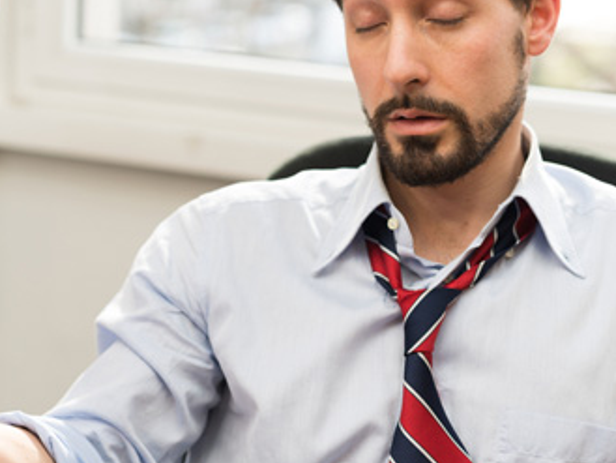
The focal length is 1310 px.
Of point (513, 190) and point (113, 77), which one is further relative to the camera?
point (113, 77)

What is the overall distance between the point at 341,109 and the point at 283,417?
87cm

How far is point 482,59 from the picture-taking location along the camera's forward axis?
1.20 m

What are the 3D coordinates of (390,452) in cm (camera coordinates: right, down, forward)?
(7, 20, 121)

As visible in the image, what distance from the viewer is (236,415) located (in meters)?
1.27

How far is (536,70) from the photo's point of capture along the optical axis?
77.5 inches

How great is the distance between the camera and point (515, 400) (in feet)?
3.96

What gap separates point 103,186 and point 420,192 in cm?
99

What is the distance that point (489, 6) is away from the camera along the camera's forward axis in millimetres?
1211

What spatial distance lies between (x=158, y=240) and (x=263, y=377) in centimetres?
18

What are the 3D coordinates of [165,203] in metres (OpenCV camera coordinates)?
(-0.23, -0.05, 2.12)

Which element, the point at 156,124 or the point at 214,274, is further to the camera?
the point at 156,124

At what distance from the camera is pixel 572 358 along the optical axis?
1205 millimetres

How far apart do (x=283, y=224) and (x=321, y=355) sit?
145 millimetres

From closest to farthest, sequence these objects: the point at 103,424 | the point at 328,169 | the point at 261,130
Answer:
the point at 103,424
the point at 328,169
the point at 261,130

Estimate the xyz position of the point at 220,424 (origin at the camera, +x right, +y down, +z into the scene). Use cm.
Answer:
(-9, 19, 130)

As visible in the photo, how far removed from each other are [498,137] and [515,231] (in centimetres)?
9

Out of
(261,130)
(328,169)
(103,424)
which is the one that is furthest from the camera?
(261,130)

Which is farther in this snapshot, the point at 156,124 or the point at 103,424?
the point at 156,124

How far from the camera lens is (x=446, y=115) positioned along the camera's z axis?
1.20 meters

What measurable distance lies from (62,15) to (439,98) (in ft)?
3.85

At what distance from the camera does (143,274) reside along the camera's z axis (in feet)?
4.18

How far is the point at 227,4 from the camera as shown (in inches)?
86.7
